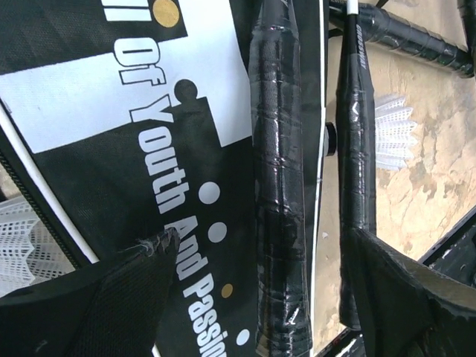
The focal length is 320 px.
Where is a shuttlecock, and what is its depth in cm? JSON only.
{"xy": [396, 126], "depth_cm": 23.1}
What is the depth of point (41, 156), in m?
0.118
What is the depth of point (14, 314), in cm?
5.5
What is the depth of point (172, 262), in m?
0.134
